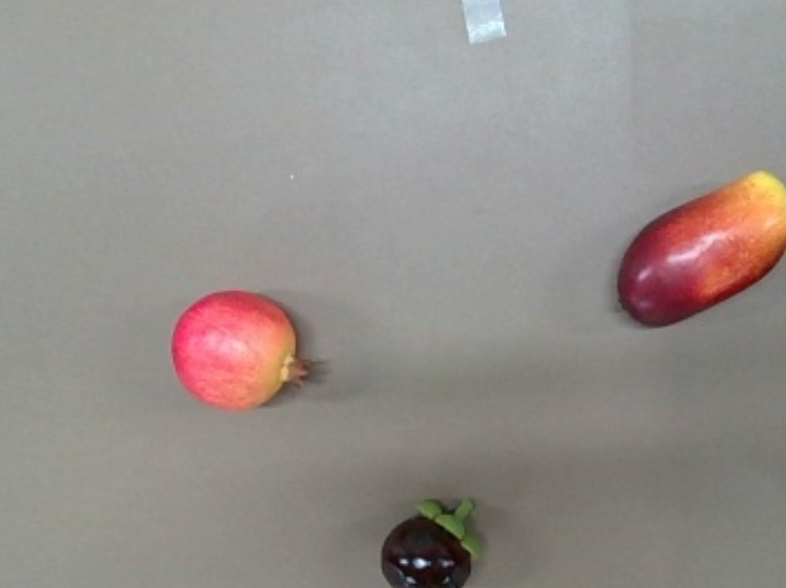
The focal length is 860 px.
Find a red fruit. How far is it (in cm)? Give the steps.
Pixel: (236, 342)
Edge pixels: (181, 376), (290, 322)
Apparent size = √((290 - 181)² + (376 - 322)²) = 122 px
Physical size ≈ 7.6 cm
Depth = focal length · physical size / apparent size = 860 · 7.6 / 122 = 53.6 cm
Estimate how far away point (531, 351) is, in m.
0.59
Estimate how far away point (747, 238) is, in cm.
51.1
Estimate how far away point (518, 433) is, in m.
0.60
